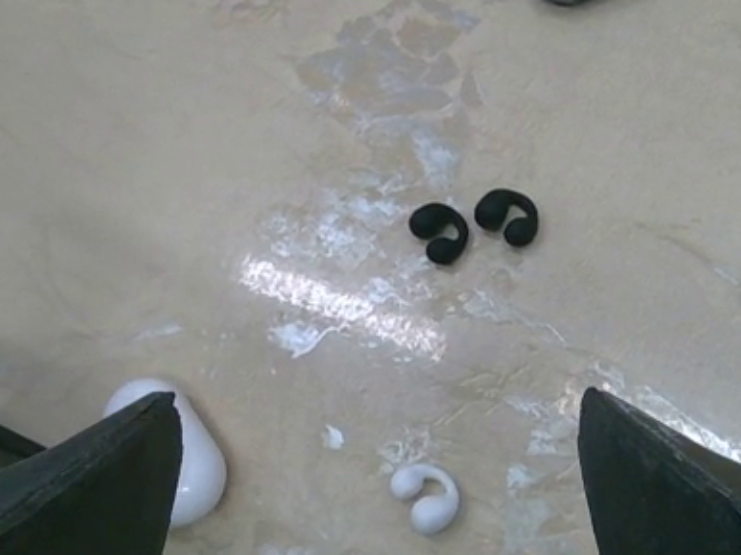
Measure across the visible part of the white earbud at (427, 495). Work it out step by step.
Actual size ≈ 2.7 cm
Endpoints: (409, 465), (446, 525)
Apparent size = √((446 - 409)² + (525 - 465)²) = 70 px
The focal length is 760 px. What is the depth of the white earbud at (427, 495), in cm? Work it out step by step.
Distance = focal length × actual size / apparent size = 760 × 2.7 / 70 = 29.3 cm
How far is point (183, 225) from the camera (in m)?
0.365
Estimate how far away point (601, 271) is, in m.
0.304
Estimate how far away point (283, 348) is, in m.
0.332
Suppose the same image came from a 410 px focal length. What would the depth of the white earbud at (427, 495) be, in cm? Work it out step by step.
Distance = focal length × actual size / apparent size = 410 × 2.7 / 70 = 15.8 cm
